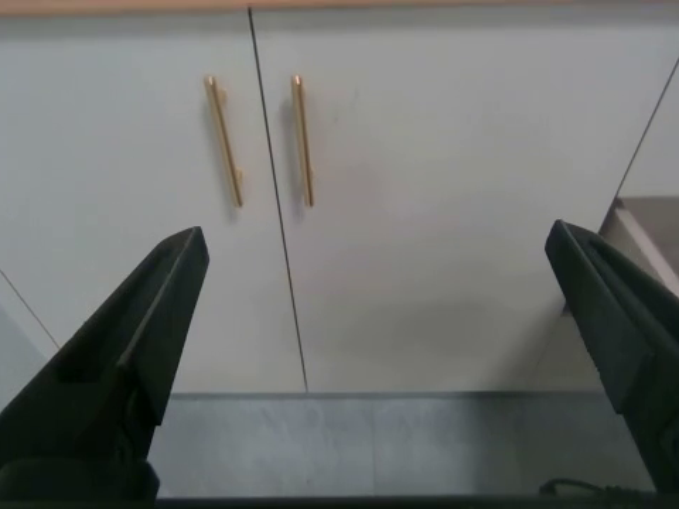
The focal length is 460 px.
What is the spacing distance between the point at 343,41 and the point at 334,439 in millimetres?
775

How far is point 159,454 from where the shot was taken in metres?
0.921

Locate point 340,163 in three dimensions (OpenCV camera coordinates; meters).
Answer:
(0.001, -0.102, 0.516)

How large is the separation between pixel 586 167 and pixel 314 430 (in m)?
0.722

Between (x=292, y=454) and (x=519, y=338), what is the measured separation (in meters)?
0.502

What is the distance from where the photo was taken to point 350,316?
71.3 cm

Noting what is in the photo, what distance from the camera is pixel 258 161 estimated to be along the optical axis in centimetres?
51.4

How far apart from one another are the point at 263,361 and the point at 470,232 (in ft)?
1.395

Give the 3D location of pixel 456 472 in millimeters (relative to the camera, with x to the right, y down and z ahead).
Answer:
(227, 423, 876)

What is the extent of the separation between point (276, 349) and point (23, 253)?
392mm

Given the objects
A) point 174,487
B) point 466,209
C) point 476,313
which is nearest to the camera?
point 466,209

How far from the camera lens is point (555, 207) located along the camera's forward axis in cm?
56.3

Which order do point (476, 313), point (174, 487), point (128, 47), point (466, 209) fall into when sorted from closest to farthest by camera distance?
point (128, 47), point (466, 209), point (476, 313), point (174, 487)

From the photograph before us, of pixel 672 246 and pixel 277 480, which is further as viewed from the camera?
pixel 277 480

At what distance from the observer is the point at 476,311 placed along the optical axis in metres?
0.705

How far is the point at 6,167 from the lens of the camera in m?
0.519

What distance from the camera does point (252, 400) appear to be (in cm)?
101.5

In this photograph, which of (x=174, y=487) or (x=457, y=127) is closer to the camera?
(x=457, y=127)

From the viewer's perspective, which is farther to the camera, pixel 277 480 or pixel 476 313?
pixel 277 480

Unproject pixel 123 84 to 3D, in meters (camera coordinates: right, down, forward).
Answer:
(-0.210, -0.167, 0.450)

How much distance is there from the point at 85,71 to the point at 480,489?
896 mm

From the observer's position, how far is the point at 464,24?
412mm

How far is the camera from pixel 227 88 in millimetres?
453
